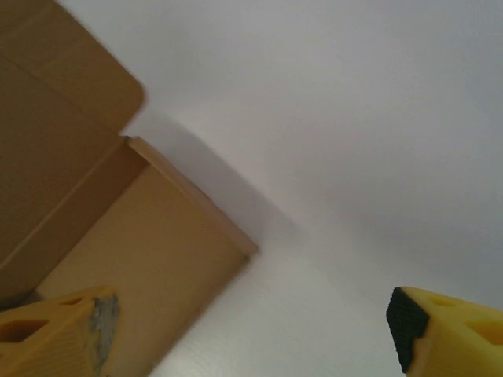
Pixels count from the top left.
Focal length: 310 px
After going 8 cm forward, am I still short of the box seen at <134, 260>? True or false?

True

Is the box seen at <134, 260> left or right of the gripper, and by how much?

Left: 8.3 cm

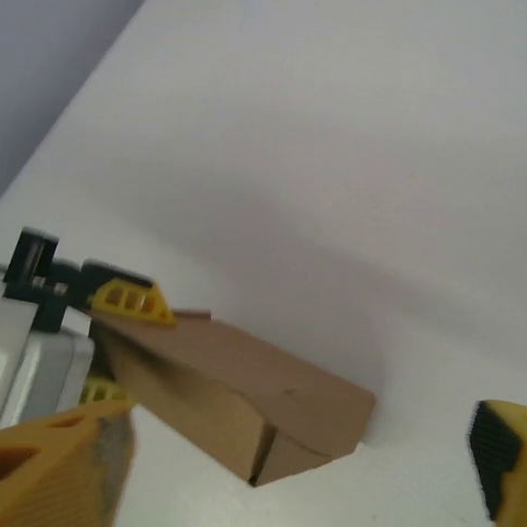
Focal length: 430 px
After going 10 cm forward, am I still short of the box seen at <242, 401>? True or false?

False

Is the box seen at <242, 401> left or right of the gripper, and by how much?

Left: 2.6 cm

